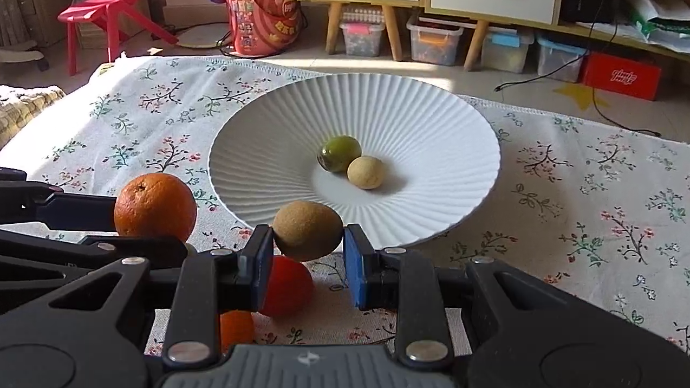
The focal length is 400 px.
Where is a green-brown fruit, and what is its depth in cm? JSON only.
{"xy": [308, 230], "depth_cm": 13.6}
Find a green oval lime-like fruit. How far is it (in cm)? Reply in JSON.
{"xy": [338, 152], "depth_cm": 30.2}
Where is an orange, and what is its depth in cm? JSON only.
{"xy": [155, 206], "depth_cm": 16.8}
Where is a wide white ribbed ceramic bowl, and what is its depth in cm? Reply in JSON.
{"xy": [438, 147], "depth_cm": 29.9}
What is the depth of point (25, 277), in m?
0.090
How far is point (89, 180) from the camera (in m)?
0.328
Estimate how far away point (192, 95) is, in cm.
43.1
